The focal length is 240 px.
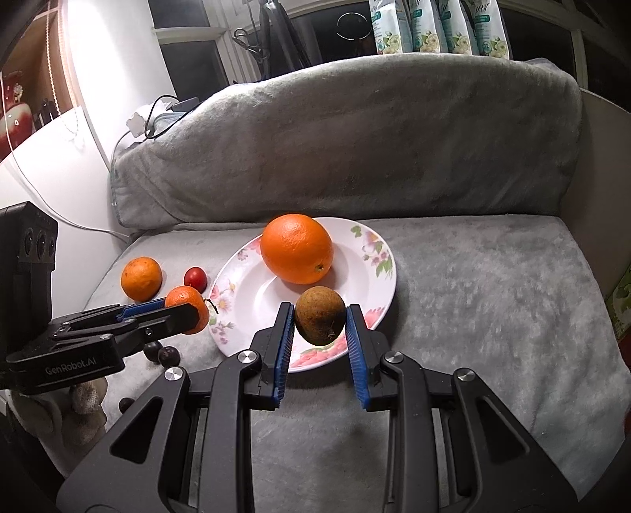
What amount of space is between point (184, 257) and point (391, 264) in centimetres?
31.9

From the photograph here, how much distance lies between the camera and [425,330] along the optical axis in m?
0.17

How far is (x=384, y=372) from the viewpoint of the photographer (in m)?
0.08

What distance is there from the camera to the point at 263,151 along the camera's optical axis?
275 mm

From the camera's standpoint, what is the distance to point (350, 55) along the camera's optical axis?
1.17 m

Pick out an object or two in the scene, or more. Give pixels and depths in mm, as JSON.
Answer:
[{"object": "large orange", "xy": [296, 249], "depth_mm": 208}, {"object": "white floral plate", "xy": [244, 300], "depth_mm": 237}, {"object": "small brown fruit", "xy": [320, 321], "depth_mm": 112}]

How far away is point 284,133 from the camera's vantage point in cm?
25.6

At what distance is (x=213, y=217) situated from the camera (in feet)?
1.31

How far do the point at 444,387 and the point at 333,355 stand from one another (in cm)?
9.5

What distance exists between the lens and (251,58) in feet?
2.67

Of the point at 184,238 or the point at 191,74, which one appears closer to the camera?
the point at 184,238

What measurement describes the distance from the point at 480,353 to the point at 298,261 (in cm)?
17.1

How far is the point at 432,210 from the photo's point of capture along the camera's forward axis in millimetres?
277

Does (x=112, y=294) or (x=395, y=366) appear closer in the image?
(x=395, y=366)

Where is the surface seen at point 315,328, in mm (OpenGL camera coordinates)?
(-1, -38, -113)

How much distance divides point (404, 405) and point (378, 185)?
26.0cm

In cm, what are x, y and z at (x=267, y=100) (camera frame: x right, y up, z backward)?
(-5.6, 16.9, -23.5)

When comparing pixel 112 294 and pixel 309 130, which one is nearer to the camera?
pixel 309 130
